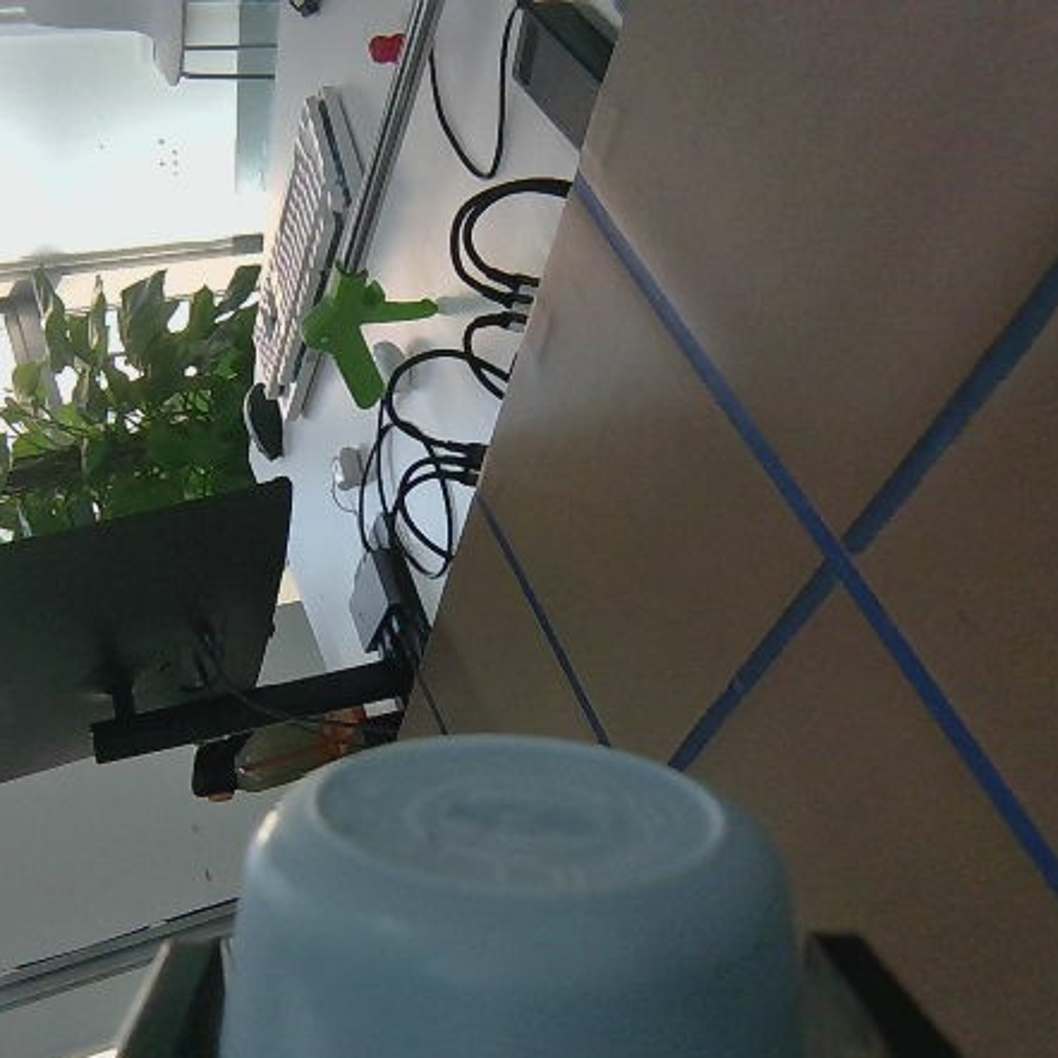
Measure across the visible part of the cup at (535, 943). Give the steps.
Physical size ≈ 6.8 cm
Edges: (233, 943), (793, 943)
Apparent size = 793 - 233 = 560 px
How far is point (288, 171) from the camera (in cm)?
117.6
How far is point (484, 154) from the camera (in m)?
0.781
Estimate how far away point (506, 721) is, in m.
0.779
